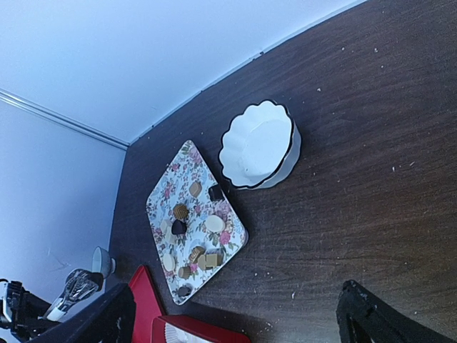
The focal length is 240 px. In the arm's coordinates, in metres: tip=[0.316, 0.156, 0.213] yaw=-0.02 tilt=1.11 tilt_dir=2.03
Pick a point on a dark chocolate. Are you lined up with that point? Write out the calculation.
Dark chocolate: pixel (178, 228)
Going straight down, the gripper lands at: (362, 282)
Gap right in the picture ≈ -0.314 m
Gap up in the picture ≈ 0.124 m
Picture right, in the arm's axes = (cos(yaw), sin(yaw)) = (cos(-0.02), sin(-0.02)) = (1.000, -0.020)
Picture up, in the arm's axes = (-sin(yaw), cos(yaw)) = (0.020, 1.000)
Move = gap right * picture right + gap up * picture up = -0.314 * (1.000, -0.020) + 0.124 * (0.020, 1.000) = (-0.312, 0.130) m
New position = tip + move = (0.316, 0.156) + (-0.312, 0.130) = (0.004, 0.286) m
Distance to move = sqrt((-0.312)^2 + 0.130^2) = 0.338 m
Lined up (within 0.02 m)? 0.338 >= 0.02, so no
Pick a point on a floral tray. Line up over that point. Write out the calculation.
Floral tray: pixel (188, 168)
Going straight down, the gripper lands at: (362, 282)
Gap right in the picture ≈ -0.312 m
Gap up in the picture ≈ 0.261 m
Picture right, in the arm's axes = (cos(yaw), sin(yaw)) = (cos(-0.02), sin(-0.02)) = (1.000, -0.020)
Picture up, in the arm's axes = (-sin(yaw), cos(yaw)) = (0.020, 1.000)
Move = gap right * picture right + gap up * picture up = -0.312 * (1.000, -0.020) + 0.261 * (0.020, 1.000) = (-0.307, 0.267) m
New position = tip + move = (0.316, 0.156) + (-0.307, 0.267) = (0.009, 0.423) m
Distance to move = sqrt((-0.307)^2 + 0.267^2) = 0.407 m
Lined up before moving (within 0.02 m)? 0.407 >= 0.02, so no
